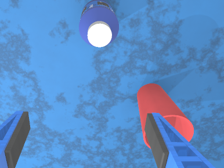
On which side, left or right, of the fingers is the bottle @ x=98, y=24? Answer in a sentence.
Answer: That's right.
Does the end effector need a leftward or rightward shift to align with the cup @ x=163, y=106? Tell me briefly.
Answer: Easy: right.
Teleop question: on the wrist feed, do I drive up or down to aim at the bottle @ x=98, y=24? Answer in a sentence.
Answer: Nudge it up.
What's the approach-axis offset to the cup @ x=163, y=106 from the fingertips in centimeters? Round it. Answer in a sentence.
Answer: It's 19 centimeters.
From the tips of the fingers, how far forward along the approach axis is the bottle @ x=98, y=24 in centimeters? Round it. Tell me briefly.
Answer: About 16 centimeters, forward only.
